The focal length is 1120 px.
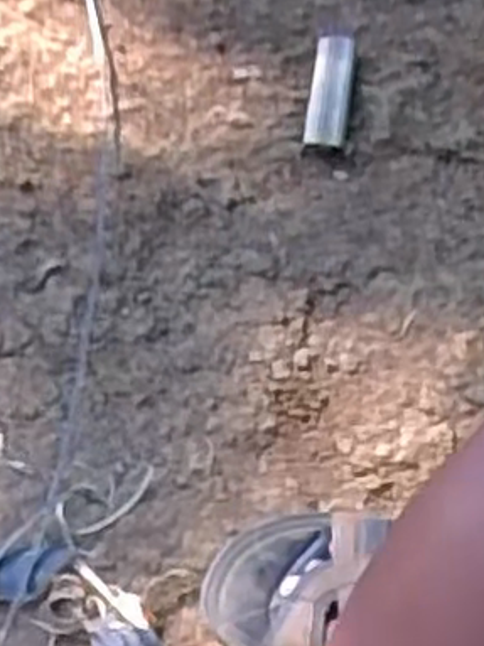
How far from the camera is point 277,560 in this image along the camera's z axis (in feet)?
2.23

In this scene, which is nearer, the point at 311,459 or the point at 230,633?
the point at 230,633

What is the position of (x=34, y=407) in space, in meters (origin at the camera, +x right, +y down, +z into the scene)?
(-0.137, 0.057, 0.750)

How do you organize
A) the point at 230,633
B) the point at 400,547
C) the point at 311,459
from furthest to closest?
the point at 311,459
the point at 230,633
the point at 400,547

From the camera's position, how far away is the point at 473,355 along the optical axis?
2.506 ft

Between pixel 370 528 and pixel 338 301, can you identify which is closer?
pixel 370 528

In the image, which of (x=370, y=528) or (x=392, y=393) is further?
(x=392, y=393)

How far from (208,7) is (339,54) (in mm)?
121

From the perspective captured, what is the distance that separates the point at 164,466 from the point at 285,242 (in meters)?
0.19

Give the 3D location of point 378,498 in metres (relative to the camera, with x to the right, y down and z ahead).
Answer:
(0.089, 0.114, 0.717)

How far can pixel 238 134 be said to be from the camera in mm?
869

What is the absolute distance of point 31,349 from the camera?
2.523ft

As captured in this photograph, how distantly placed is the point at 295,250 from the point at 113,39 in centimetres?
24.4

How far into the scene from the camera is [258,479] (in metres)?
0.73

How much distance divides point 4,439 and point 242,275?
198 mm

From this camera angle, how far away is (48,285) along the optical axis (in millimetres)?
794

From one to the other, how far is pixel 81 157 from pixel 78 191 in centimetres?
2.8

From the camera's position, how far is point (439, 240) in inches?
32.36

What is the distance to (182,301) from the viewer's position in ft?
2.57

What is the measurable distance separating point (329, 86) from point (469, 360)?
0.25 m

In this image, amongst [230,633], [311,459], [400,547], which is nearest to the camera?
[400,547]

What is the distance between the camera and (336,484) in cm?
72.4

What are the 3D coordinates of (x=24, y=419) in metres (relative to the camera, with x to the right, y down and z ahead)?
(-0.143, 0.064, 0.746)
